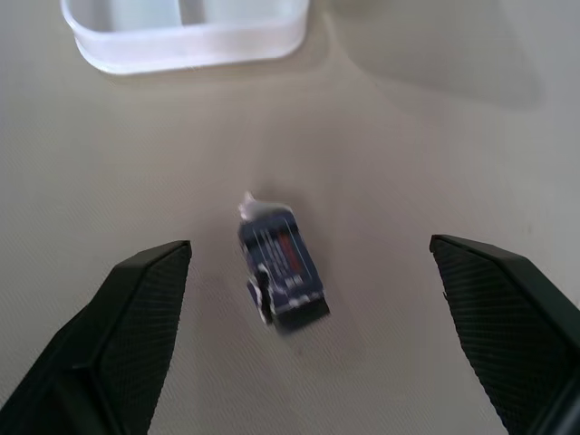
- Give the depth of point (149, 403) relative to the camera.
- 2.8 in
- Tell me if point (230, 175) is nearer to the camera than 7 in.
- Yes
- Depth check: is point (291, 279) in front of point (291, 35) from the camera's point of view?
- Yes
